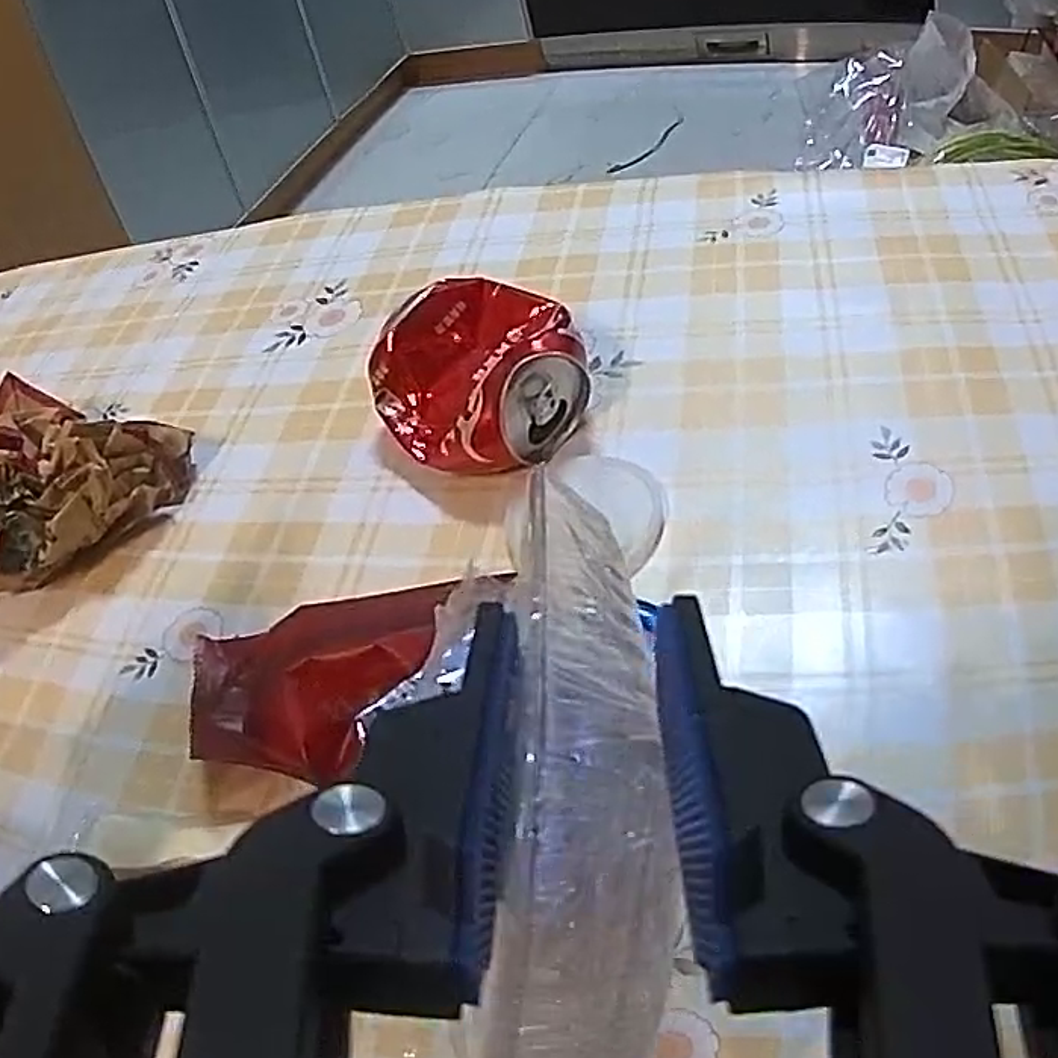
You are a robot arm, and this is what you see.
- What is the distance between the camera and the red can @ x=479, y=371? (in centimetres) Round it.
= 43
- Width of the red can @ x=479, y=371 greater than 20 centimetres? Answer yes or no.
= No.
